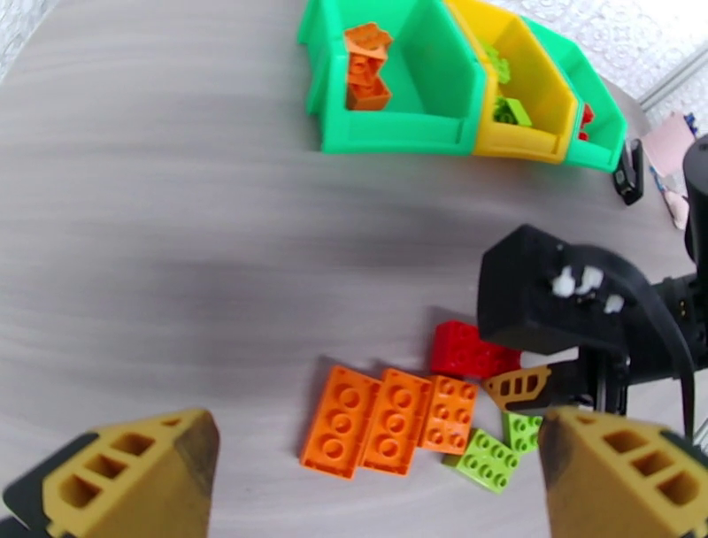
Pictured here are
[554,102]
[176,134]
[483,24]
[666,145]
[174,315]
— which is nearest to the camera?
[174,315]

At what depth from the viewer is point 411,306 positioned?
0.249 meters

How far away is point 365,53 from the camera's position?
24.0 cm

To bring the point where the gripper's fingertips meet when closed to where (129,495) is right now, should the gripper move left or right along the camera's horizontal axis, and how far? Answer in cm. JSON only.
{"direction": "left", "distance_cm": 5.0}

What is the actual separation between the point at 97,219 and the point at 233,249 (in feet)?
0.332

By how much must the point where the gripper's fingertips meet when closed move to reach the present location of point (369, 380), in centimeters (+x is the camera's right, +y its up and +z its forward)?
(-0.3, -2.4, 11.9)

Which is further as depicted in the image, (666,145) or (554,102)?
(666,145)

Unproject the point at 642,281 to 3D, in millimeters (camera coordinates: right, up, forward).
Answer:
(124, -11, 133)

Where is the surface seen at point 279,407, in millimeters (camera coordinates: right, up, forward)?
(-53, -88, 197)

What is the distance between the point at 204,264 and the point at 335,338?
0.093 meters

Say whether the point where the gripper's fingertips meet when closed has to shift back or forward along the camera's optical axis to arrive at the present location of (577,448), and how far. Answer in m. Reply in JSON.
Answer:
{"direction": "back", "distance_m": 0.021}

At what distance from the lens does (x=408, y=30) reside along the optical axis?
12.50 inches

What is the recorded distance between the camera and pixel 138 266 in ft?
0.633

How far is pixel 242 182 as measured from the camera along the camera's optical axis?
0.236m

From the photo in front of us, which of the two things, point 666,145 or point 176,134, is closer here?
point 176,134

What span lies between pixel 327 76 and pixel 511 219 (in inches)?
7.79

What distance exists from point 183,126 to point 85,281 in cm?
13.3

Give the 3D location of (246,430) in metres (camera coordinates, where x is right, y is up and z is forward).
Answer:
(-0.071, -0.100, 0.186)

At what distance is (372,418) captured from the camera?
201 mm

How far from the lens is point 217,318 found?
20.2cm

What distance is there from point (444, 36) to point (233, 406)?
1.046 feet

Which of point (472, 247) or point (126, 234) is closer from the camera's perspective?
point (126, 234)

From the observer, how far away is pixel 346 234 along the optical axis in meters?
0.251

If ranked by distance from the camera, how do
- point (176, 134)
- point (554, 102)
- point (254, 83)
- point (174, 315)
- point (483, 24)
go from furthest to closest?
1. point (483, 24)
2. point (554, 102)
3. point (254, 83)
4. point (176, 134)
5. point (174, 315)

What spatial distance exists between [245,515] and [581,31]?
2.658 ft

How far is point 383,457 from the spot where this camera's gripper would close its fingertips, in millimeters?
128

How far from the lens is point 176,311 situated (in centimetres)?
19.4
